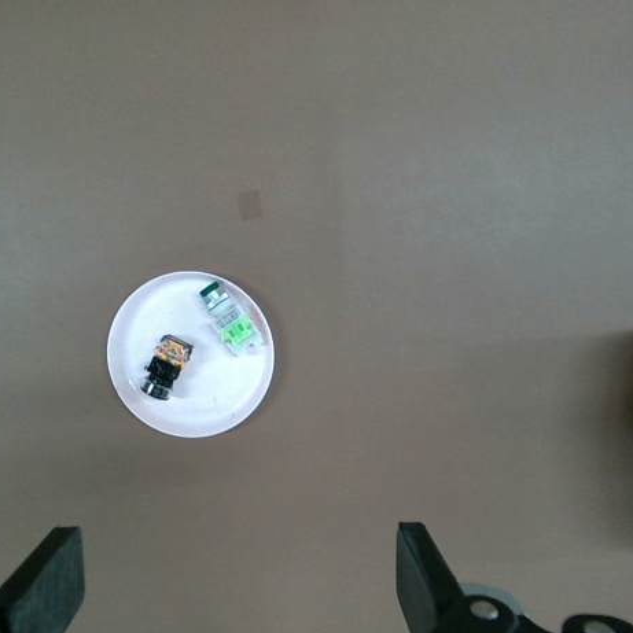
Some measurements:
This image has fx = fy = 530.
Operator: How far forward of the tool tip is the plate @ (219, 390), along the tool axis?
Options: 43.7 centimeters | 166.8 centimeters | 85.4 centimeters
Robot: 43.7 centimeters
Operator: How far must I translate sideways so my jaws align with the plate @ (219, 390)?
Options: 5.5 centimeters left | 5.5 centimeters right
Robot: 5.5 centimeters left
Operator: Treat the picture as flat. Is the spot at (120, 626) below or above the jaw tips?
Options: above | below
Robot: below
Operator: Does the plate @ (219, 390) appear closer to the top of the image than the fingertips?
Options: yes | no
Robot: yes
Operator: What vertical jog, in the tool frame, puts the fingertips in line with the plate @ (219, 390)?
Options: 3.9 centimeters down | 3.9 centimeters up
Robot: 3.9 centimeters down
